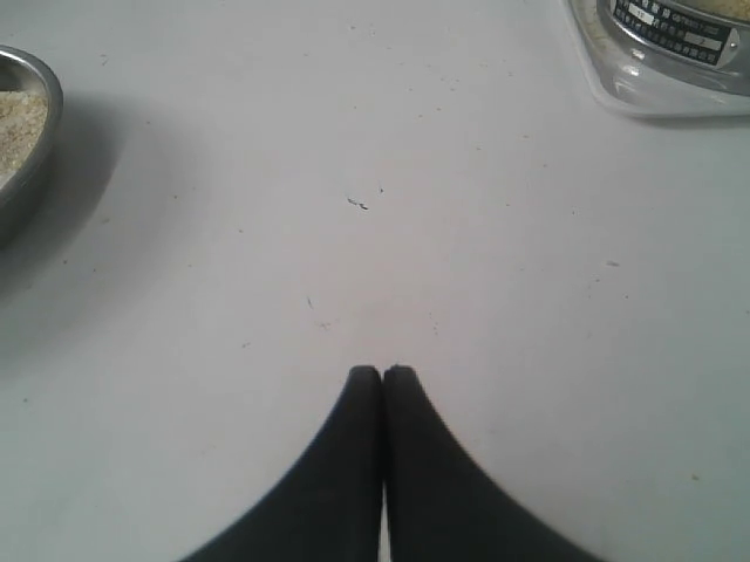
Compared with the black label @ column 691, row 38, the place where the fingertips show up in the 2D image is lower.
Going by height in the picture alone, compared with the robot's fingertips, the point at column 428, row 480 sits lower.
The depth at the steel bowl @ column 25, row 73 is 14.5 in.
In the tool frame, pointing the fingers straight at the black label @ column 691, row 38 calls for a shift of 7.3 in to the right and 2.8 in up.
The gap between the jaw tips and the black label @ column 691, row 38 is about 13.1 in.
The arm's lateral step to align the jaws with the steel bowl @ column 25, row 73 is 8.8 in to the left.
